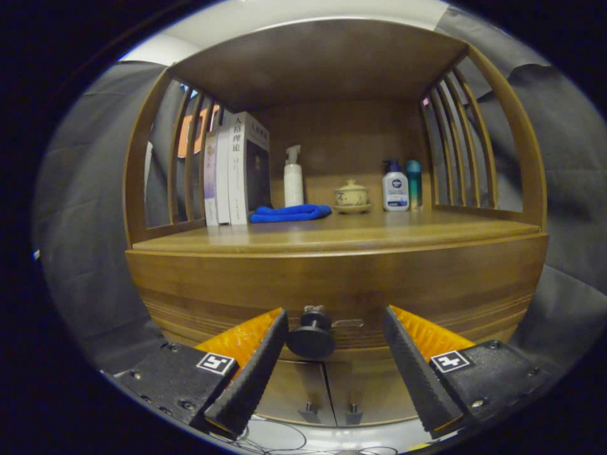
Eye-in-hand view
the surface at x=218, y=114 or the surface at x=341, y=359 farther away	surface at x=218, y=114
the surface at x=502, y=291 depth value (metres)	0.120
camera range to the surface at x=303, y=263 (metres)	0.158
depth to the surface at x=348, y=241 (metres)	0.165
viewer distance to the surface at x=329, y=370 (metres)	0.172
the surface at x=229, y=264 depth value (metres)	0.172
